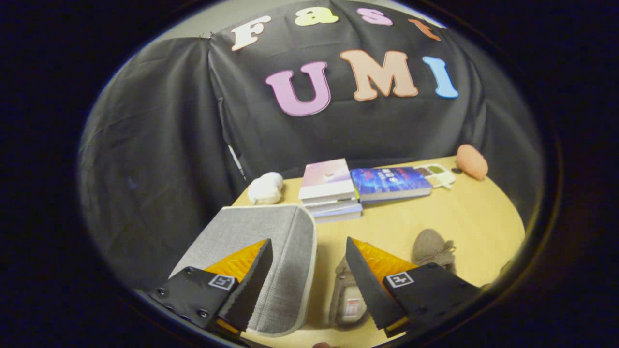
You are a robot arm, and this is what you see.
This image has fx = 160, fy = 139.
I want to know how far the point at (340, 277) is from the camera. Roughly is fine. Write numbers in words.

two hundred sixty-two millimetres

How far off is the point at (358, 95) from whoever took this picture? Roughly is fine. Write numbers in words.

six hundred fifty-nine millimetres

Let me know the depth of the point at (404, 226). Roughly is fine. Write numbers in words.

three hundred sixty-six millimetres

